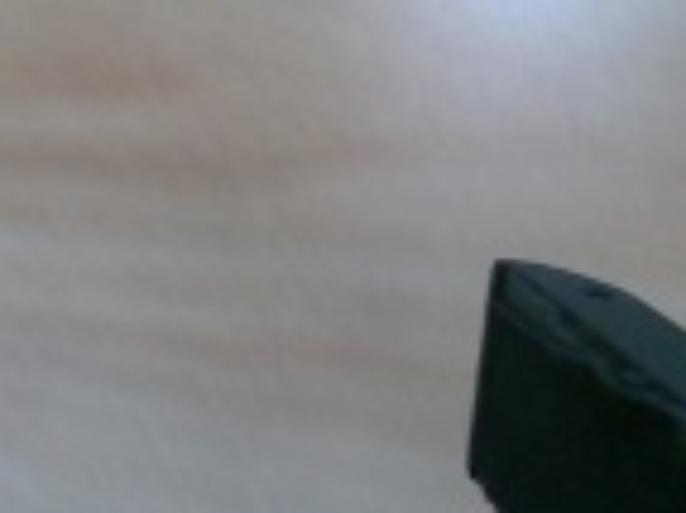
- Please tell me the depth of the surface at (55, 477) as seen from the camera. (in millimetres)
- around 125 mm
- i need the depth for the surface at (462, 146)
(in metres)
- around 0.165 m
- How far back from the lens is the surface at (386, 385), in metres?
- around 0.141 m
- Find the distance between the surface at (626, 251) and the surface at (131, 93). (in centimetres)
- around 7.5 cm
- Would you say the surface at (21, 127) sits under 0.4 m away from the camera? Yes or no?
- yes
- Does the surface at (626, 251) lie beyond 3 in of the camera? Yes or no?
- yes
